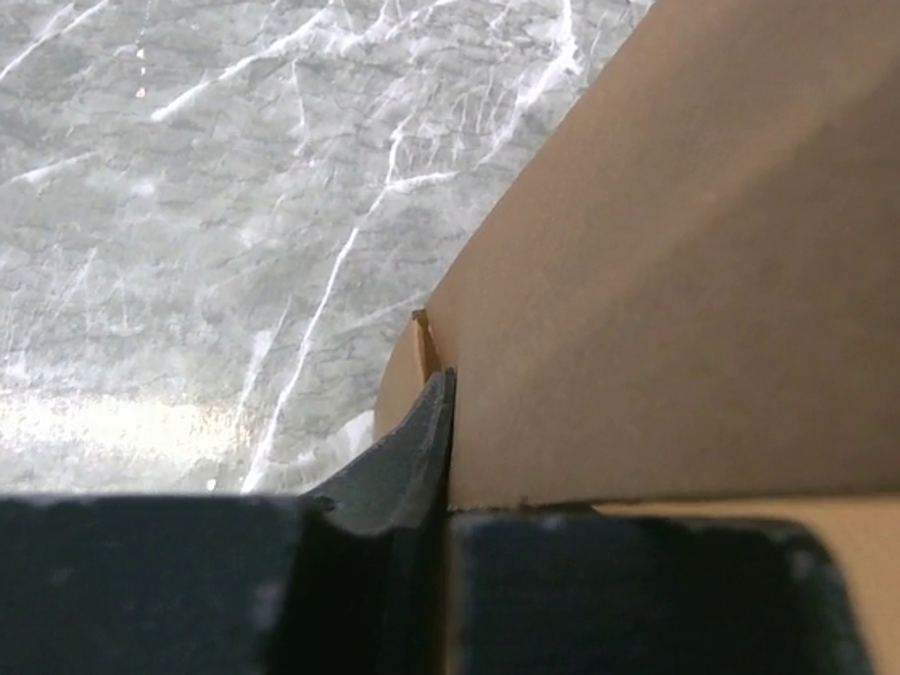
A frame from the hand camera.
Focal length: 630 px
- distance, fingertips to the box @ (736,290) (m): 0.090
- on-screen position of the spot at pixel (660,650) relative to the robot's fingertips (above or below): below
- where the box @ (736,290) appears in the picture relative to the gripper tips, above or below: above
